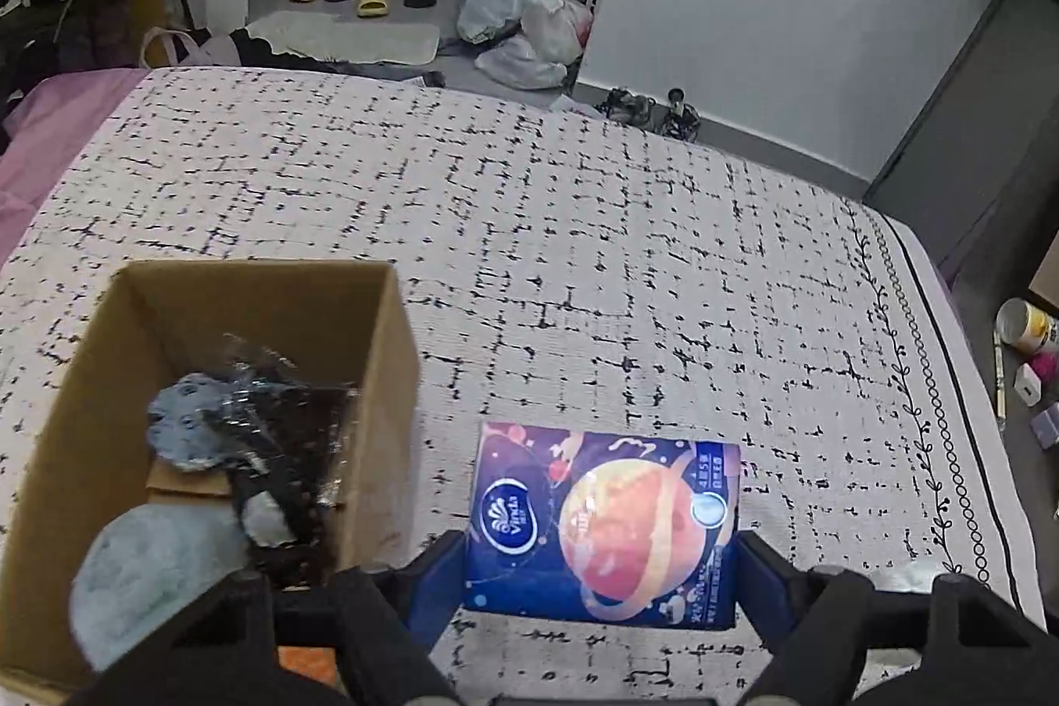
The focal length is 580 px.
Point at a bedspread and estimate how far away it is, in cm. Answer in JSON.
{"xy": [595, 274], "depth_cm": 41.4}
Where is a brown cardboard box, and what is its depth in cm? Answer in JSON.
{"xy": [161, 320], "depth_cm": 23.4}
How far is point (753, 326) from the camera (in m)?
0.437
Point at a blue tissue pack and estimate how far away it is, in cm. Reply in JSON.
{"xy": [586, 525], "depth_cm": 14.1}
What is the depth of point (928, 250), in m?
1.248
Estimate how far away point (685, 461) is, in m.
0.149
